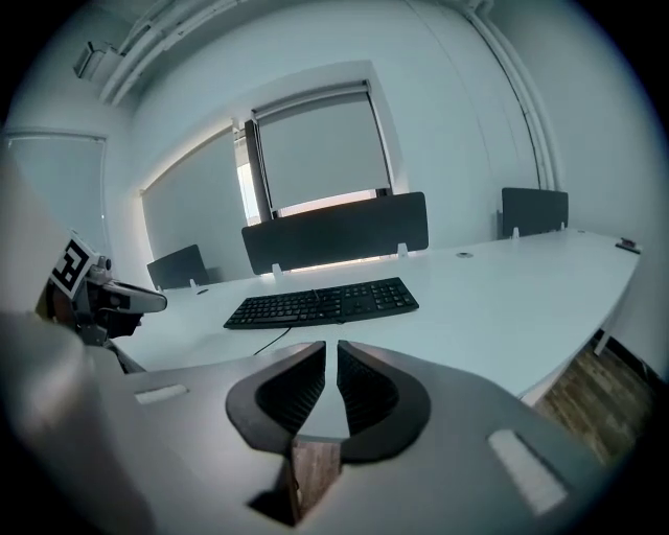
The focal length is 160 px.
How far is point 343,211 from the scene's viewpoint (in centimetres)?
58.0

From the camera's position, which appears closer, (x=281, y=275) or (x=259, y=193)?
(x=281, y=275)

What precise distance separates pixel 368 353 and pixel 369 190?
89.9 centimetres

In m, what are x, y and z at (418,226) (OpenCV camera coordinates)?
(0.332, -0.149, 0.568)

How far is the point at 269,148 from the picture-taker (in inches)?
30.28

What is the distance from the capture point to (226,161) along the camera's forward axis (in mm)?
740

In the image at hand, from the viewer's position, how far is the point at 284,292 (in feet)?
1.631

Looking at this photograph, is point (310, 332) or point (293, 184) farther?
point (293, 184)

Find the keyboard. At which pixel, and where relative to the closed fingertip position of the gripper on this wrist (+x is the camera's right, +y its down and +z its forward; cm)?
(322, 302), offset (-1.8, 3.4, 24.4)

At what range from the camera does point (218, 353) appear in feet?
0.810

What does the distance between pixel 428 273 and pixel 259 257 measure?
26.17 inches

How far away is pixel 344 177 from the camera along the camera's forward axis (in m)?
0.792

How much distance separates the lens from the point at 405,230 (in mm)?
579

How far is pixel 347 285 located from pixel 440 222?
1.856 feet

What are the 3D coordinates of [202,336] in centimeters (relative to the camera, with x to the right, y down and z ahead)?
(-32.2, 17.9, 30.2)

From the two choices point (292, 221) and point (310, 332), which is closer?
point (310, 332)

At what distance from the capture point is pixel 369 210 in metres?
0.569

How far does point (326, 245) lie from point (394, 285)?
13.58 inches
